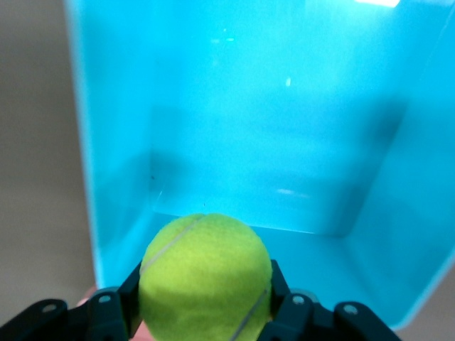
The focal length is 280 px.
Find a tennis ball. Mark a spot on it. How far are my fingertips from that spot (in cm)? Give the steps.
Where the fingertips would meet: at (211, 271), depth ≈ 16.4 cm
Tennis ball: at (206, 266), depth ≈ 12.1 cm
Forward = object depth − fingertip depth = 12.1 − 16.4 = -4.3 cm
Right of the fingertips ≈ 0.1 cm
Down from the fingertips ≈ -1.8 cm
Total distance = √(forward² + right² + down²) = √((-4.3)² + 0.1² + (-1.8)²) = 4.7 cm
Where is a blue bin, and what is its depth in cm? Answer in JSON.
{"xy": [294, 117], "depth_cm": 24.6}
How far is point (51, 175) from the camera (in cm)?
27.4
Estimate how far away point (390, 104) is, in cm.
23.9
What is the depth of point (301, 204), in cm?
28.8
